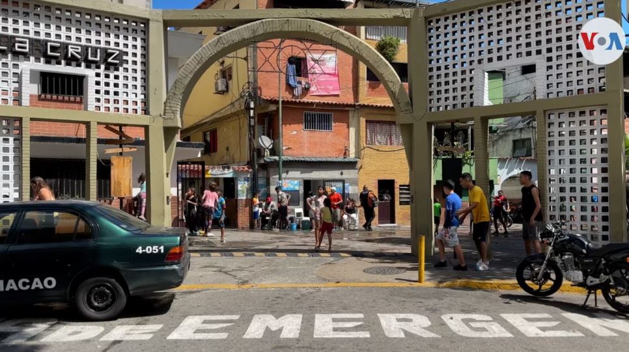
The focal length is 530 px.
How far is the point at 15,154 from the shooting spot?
1015cm

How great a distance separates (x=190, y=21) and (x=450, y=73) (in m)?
5.59

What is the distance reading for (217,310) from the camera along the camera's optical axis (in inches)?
269

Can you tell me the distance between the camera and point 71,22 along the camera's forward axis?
10547 millimetres

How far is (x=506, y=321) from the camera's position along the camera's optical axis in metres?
6.20

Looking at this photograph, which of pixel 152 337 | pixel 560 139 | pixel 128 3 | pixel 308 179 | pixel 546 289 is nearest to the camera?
pixel 152 337

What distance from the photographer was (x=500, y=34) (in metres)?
10.8

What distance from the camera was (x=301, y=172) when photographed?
79.9 feet

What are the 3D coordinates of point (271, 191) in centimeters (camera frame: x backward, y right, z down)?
(-2406, -195, 70)

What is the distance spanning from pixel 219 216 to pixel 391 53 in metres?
14.4

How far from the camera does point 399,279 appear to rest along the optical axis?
348 inches

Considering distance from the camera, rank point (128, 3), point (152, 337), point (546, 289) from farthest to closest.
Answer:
point (128, 3) > point (546, 289) > point (152, 337)

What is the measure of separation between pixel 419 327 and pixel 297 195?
18.4 m

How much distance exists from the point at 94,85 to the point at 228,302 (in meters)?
5.89

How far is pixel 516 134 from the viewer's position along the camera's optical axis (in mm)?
29969

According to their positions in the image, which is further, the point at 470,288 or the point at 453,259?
the point at 453,259

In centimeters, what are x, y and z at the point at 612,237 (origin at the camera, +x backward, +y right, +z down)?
(-937, 523, 109)

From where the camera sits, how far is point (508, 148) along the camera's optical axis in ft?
99.1

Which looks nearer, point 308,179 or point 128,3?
point 128,3

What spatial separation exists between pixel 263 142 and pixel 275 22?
40.7 feet

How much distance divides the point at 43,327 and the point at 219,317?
6.53 feet

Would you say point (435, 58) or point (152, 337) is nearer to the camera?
point (152, 337)

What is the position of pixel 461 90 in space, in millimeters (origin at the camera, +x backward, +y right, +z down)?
(-11070, 3059, -1783)
